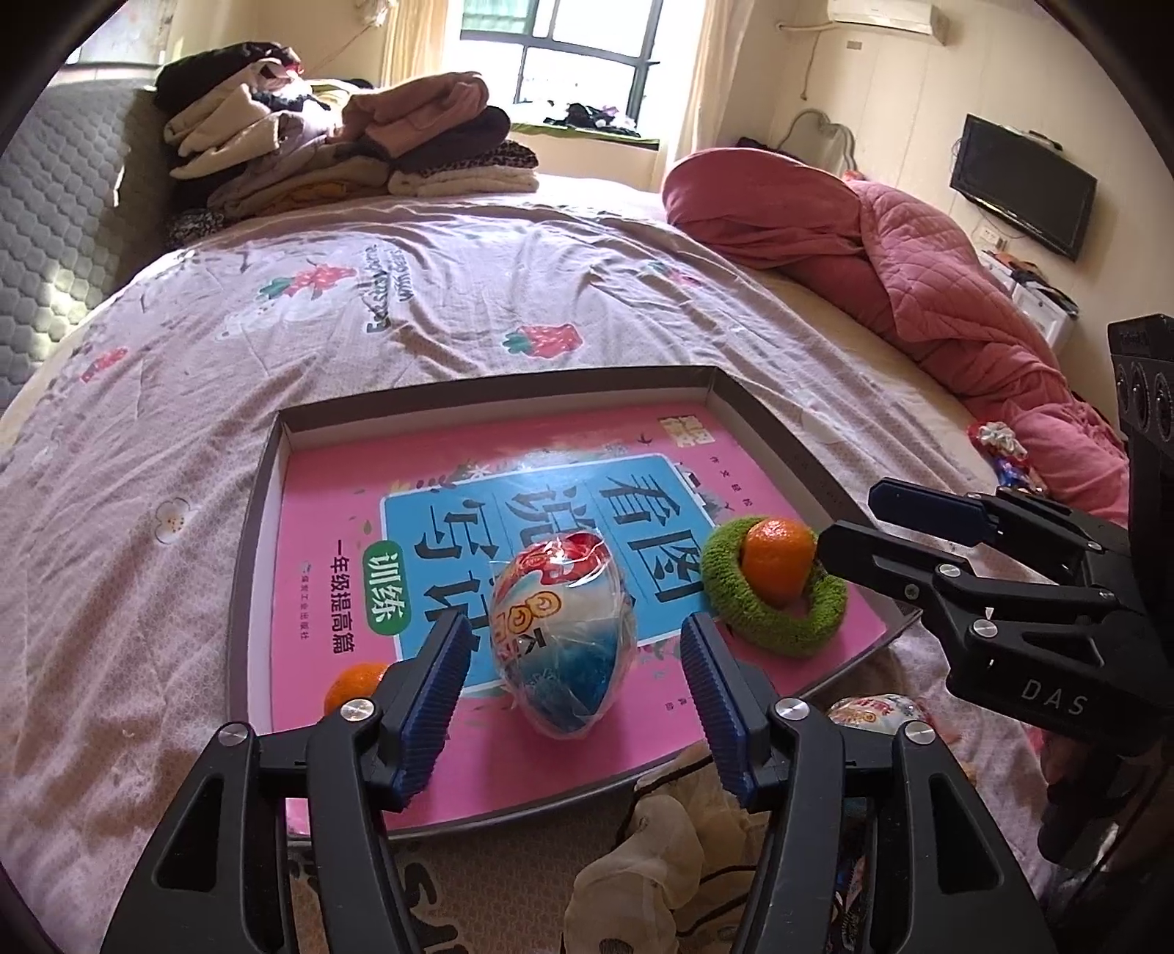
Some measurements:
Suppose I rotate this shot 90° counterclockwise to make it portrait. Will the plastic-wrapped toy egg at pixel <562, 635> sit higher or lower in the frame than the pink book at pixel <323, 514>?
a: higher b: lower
a
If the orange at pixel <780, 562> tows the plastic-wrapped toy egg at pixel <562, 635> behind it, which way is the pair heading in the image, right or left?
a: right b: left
a
